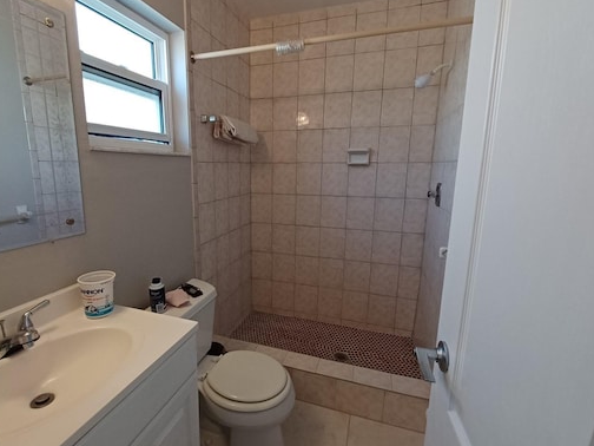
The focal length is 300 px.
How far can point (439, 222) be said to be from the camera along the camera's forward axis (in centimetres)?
169

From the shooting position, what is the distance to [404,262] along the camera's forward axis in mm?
2229

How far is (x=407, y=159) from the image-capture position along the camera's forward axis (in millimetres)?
2099

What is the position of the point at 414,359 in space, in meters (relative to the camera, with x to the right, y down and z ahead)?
(0.72, 0.85, 1.95)

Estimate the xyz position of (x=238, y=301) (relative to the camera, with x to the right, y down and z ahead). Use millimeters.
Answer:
(-463, 602, 2250)

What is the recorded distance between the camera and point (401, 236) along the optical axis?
221 cm

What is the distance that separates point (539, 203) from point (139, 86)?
5.04 feet

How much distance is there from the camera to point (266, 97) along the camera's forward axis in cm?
223

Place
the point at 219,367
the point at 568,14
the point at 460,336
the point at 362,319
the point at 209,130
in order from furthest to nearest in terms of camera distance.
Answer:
the point at 362,319 > the point at 209,130 > the point at 219,367 > the point at 460,336 > the point at 568,14

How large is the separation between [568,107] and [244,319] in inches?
91.2

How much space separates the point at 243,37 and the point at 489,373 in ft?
7.62

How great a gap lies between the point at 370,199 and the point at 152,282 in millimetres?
1582

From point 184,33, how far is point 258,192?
1211 millimetres

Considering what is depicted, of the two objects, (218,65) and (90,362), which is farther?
(218,65)

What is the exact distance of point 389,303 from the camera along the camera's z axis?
2.31 m

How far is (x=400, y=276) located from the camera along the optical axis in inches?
88.7

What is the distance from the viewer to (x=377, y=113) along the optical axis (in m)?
2.09

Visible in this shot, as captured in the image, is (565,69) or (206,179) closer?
(565,69)

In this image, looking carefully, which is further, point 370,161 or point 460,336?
point 370,161

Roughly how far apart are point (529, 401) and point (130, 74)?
5.25 ft

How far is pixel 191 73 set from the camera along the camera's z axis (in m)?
1.51

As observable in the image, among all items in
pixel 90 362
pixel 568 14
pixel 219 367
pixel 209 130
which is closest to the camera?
pixel 568 14

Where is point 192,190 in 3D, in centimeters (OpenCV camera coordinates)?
(-58, -18, 155)
